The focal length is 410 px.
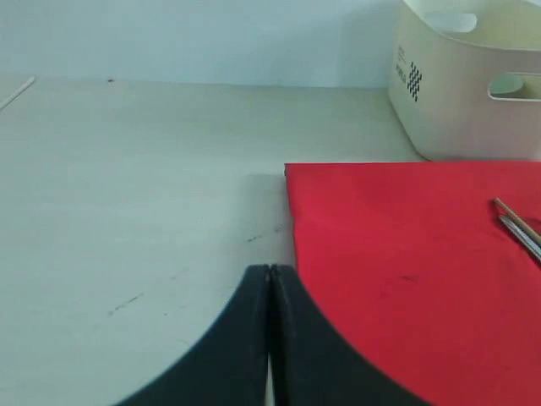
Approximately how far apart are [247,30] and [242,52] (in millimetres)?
34

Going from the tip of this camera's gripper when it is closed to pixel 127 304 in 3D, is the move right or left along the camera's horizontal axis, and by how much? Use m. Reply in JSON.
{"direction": "left", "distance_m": 0.110}

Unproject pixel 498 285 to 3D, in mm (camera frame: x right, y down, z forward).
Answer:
(181, 80, 331)

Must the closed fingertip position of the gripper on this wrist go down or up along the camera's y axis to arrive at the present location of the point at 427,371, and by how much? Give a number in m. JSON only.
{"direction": "down", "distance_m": 0.089}

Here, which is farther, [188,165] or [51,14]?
[51,14]

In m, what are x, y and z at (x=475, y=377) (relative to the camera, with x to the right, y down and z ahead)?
(0.132, 0.124, 0.269)

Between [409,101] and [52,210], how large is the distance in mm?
428

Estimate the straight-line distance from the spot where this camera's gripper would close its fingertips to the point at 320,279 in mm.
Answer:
215

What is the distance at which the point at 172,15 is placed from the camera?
24.13 inches

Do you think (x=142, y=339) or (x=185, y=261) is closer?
(x=142, y=339)

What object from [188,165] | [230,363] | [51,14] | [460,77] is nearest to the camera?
[230,363]

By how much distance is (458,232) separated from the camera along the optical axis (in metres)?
0.378

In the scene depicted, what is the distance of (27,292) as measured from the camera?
328mm

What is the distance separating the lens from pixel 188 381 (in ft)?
0.209

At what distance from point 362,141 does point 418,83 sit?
0.095 meters

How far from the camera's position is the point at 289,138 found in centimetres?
53.6

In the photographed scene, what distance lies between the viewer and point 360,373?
6.8 cm

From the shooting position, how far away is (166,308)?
0.320 m

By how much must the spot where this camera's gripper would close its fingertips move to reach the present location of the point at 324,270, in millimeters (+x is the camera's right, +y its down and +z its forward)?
(43, 37, 215)

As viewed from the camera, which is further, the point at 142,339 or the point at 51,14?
the point at 51,14

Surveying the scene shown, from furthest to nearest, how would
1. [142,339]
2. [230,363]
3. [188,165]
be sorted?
[188,165], [142,339], [230,363]

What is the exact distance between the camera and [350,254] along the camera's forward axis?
1.153 ft

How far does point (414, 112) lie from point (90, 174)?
1.265ft

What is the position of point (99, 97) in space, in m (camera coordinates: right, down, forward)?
(-0.248, -0.126, 0.612)

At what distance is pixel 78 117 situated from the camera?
0.557m

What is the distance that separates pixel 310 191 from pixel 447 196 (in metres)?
0.138

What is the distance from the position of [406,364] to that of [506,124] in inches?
12.25
